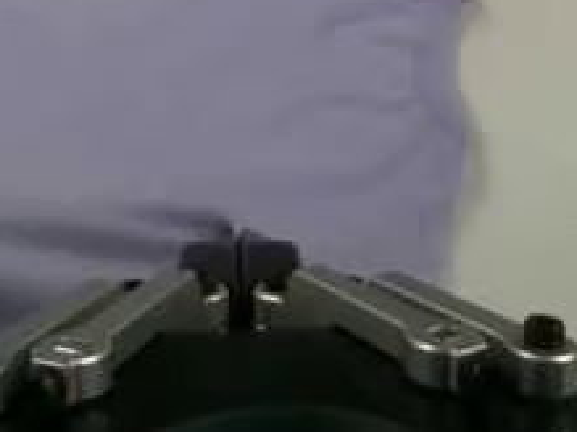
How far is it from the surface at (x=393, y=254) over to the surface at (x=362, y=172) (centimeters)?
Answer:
4.9
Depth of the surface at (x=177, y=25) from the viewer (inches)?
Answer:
17.6
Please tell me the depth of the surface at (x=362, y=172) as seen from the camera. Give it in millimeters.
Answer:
378
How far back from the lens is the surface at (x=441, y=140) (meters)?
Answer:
0.399
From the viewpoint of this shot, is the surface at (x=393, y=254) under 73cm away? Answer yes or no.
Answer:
yes
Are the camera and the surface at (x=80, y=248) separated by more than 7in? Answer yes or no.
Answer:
yes
